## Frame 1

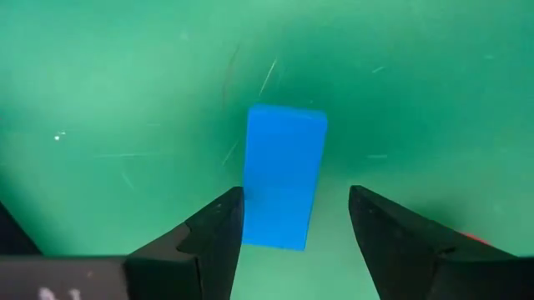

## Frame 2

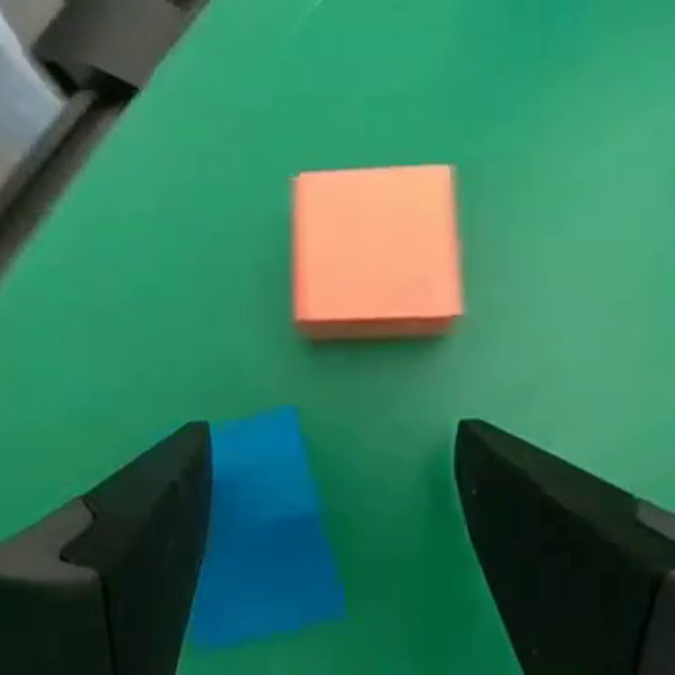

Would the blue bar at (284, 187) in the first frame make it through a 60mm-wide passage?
Yes
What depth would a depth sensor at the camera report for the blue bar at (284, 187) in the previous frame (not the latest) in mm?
Roughly 103mm
